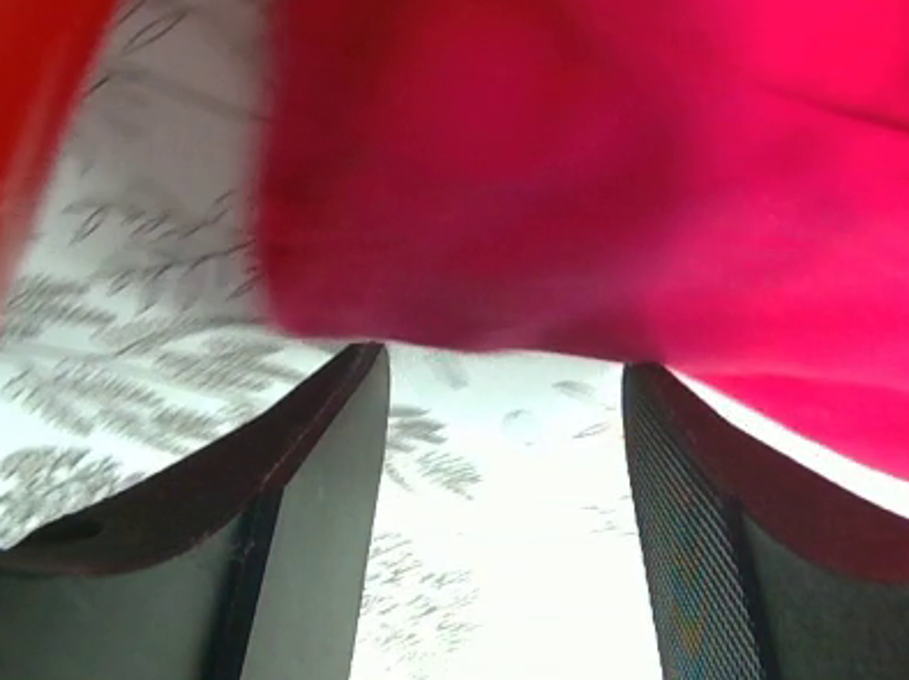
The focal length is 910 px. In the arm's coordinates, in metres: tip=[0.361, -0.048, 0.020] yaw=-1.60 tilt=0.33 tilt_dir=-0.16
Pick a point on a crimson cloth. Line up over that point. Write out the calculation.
Crimson cloth: pixel (792, 49)
Going straight down, the gripper lands at: (496, 354)
Offset right in the picture ≈ 0.040 m
Offset up in the picture ≈ 0.054 m
Picture right, in the arm's axes = (cos(yaw), sin(yaw)) = (cos(-1.60), sin(-1.60)) = (-0.029, -1.000)
Picture up, in the arm's axes = (-sin(yaw), cos(yaw)) = (1.000, -0.029)
Move = offset right × picture right + offset up × picture up = 0.040 × (-0.029, -1.000) + 0.054 × (1.000, -0.029) = (0.053, -0.042) m
Goal = tip + move = (0.361, -0.048) + (0.053, -0.042) = (0.414, -0.090) m
Length of the move = √(0.053² + (-0.042)²) = 0.068 m
Lined up already (within 0.02 m)? 0.068 ≥ 0.02, so no
